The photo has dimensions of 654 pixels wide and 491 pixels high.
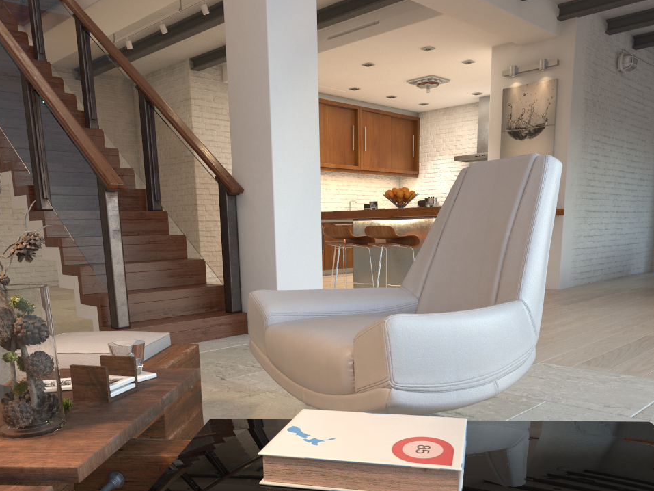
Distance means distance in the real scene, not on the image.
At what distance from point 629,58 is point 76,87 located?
20.6ft

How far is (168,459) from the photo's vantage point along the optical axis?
1.17 m

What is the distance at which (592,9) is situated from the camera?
6.73 metres

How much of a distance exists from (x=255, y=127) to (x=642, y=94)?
256 inches

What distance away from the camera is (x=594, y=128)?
746 cm

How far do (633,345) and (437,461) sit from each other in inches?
131

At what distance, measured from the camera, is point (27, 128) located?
4.46m

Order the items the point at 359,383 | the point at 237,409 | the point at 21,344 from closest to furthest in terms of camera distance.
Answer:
1. the point at 21,344
2. the point at 359,383
3. the point at 237,409

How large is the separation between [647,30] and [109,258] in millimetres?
7256

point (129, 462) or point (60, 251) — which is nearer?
point (129, 462)

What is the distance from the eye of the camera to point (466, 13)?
6256 millimetres

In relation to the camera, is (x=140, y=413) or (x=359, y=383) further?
(x=359, y=383)

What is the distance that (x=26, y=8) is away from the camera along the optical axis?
660cm

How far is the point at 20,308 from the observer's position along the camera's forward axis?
1.05 m

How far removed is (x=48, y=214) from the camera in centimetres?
439

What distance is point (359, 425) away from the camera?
1.06m

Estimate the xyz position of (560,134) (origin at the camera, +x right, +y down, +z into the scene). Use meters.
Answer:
(2.61, -1.21, 7.05)

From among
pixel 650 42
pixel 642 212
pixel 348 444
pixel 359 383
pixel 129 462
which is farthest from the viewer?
pixel 642 212

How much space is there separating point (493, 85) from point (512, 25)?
1.04m

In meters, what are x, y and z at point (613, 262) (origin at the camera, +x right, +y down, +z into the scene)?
(3.89, 0.24, 8.21)

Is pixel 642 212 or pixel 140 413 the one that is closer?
pixel 140 413

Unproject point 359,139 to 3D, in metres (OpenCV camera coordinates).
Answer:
(0.55, -1.74, 10.52)

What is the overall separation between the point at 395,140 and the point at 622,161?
13.7 ft
